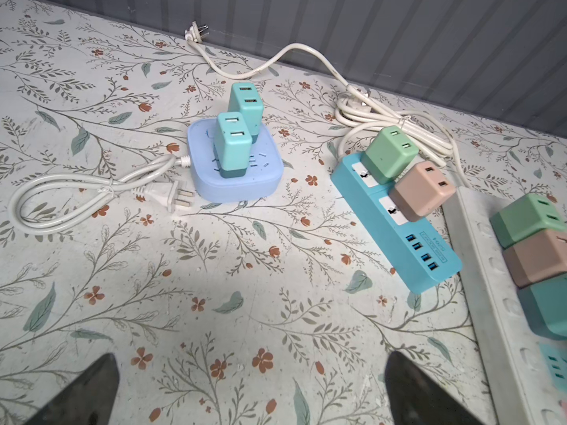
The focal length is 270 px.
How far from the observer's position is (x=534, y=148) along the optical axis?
0.539 metres

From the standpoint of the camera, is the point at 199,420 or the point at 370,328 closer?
the point at 199,420

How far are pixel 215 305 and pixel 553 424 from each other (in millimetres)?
273

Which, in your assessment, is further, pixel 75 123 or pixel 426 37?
pixel 426 37

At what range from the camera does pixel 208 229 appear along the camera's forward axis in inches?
10.28

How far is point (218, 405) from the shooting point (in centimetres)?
19.0

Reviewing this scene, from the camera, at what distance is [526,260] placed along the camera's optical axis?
29.3 centimetres

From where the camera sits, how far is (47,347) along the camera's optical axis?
0.173 m

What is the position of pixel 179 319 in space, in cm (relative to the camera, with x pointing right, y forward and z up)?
(-8.6, 21.1, -8.2)

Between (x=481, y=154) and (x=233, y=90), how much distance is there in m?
0.426

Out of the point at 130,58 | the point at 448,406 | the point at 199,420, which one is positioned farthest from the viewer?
the point at 130,58

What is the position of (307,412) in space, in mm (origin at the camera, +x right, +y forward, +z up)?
(17, 207, -142)

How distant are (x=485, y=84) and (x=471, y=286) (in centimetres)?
42.5

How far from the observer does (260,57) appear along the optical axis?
0.474 meters

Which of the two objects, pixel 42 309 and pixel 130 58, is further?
pixel 130 58

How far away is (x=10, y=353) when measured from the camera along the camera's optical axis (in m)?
0.164

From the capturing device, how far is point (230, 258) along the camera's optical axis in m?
0.253

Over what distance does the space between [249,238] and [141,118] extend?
0.651 ft

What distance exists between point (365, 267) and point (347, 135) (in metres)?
0.175

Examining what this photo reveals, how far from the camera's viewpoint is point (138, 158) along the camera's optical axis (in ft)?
0.924

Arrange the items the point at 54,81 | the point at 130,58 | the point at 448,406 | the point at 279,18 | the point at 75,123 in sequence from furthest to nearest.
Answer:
the point at 279,18
the point at 130,58
the point at 54,81
the point at 75,123
the point at 448,406

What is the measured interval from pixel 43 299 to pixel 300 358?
0.210 meters

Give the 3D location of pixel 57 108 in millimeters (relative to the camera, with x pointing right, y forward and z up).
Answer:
(-266, 285, 115)
